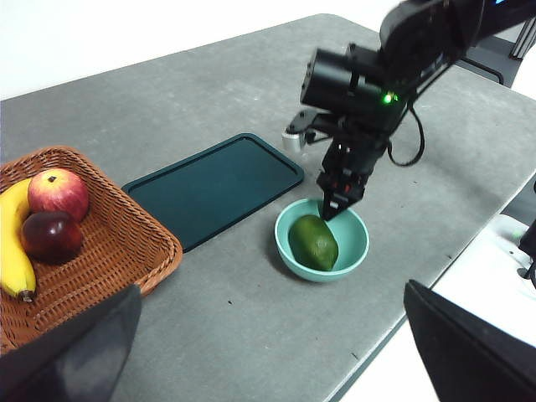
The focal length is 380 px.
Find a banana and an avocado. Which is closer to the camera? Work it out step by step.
Banana: pixel (18, 276), depth ≈ 41.8 cm
Avocado: pixel (311, 240), depth ≈ 48.8 cm
Comparison: 41.8 < 48.8
Closer: banana
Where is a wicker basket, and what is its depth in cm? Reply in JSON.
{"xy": [129, 249], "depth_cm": 49.5}
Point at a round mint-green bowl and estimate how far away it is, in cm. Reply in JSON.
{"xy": [347, 226], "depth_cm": 51.9}
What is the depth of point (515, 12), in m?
0.340
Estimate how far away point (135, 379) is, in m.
0.397
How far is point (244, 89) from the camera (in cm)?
84.6
